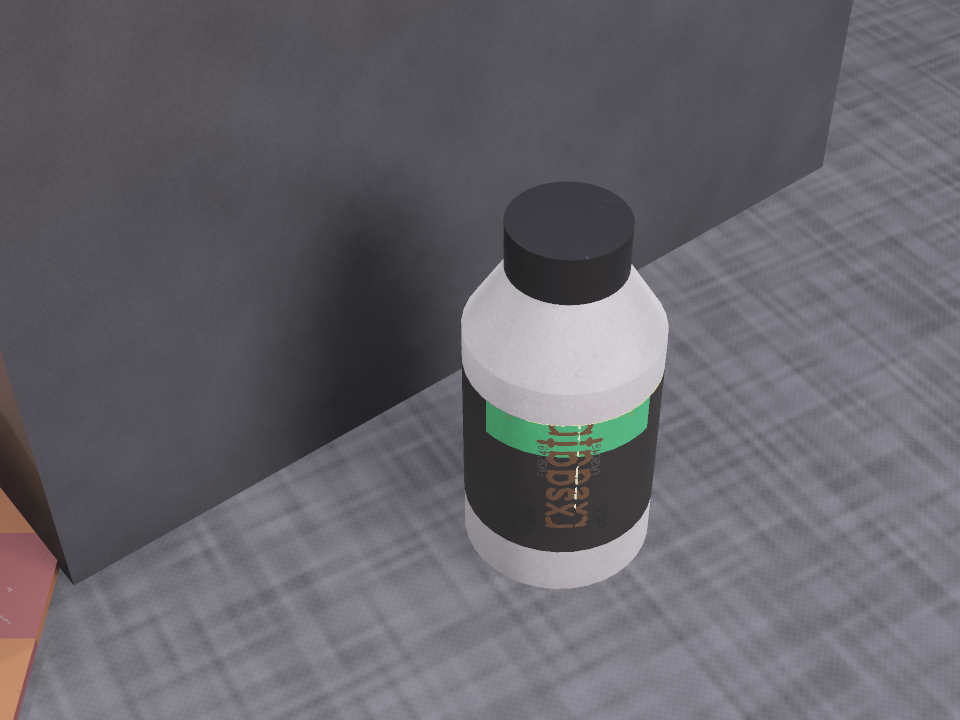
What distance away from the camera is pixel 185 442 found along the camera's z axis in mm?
380

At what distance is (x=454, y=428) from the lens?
0.42 meters

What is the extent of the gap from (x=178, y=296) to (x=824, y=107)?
0.26m

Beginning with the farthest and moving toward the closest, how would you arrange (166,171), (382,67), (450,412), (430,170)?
(450,412)
(430,170)
(382,67)
(166,171)

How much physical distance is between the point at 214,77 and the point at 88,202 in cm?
4.0

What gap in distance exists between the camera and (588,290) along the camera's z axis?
12.78 inches

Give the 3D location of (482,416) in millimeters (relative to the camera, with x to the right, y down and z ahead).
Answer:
(1, 14, 350)

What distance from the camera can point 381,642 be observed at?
0.37 meters

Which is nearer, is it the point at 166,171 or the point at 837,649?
the point at 166,171

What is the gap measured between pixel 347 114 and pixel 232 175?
0.111 ft

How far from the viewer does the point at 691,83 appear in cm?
44.2

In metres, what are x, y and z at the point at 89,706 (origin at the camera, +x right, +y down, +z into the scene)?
(-0.096, 0.085, 0.354)

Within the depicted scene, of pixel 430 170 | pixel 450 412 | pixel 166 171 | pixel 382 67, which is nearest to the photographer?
pixel 166 171

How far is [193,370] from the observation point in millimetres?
368

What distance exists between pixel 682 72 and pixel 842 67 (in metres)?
0.16

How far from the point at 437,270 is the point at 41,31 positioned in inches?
5.85

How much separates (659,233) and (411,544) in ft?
0.48

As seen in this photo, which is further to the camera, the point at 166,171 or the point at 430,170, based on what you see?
the point at 430,170

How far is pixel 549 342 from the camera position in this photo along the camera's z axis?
330mm

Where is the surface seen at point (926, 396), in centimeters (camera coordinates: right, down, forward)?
(13.4, 1.1, 43.3)

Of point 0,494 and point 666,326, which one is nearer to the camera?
point 666,326

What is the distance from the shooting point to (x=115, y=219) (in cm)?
32.7

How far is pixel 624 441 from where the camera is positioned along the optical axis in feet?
1.14
